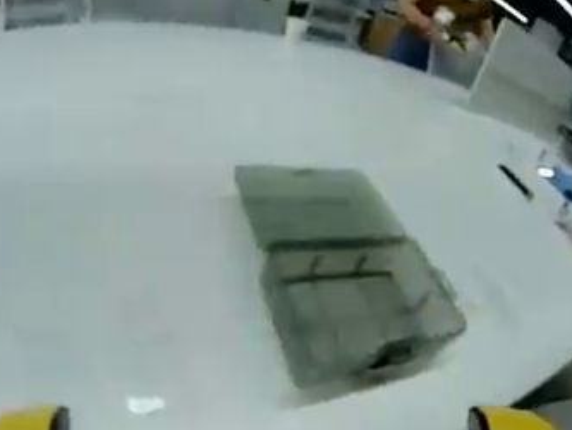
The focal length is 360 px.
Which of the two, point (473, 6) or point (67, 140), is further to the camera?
point (473, 6)

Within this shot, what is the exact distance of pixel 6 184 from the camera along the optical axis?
33.2 centimetres

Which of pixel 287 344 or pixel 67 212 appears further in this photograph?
pixel 67 212

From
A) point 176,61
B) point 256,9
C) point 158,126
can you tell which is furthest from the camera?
point 256,9

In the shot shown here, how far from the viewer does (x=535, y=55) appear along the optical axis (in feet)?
3.43

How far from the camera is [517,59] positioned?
104.0 cm

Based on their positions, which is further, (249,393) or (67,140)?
(67,140)

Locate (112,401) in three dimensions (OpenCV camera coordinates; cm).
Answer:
(-12.0, 12.7, 20.9)

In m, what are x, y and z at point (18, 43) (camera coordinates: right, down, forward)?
(-0.700, -0.488, 0.705)

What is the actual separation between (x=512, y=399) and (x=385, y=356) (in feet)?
0.60

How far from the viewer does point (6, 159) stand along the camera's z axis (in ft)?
1.19

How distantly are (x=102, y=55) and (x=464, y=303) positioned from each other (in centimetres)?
82.1

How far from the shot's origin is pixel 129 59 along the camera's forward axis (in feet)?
2.27

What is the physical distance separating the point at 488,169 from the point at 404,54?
42.65 inches

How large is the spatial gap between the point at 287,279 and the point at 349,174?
0.563 feet

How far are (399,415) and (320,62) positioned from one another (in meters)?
0.93

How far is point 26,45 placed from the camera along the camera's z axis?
70.0 centimetres

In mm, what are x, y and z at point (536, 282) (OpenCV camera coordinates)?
(390, 92, 461)

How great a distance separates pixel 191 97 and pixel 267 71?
0.871 ft

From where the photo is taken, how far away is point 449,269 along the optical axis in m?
0.42

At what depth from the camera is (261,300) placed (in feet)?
1.03

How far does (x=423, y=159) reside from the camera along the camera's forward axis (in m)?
0.65

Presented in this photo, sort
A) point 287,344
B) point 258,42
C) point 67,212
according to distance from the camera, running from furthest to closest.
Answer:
point 258,42 → point 67,212 → point 287,344
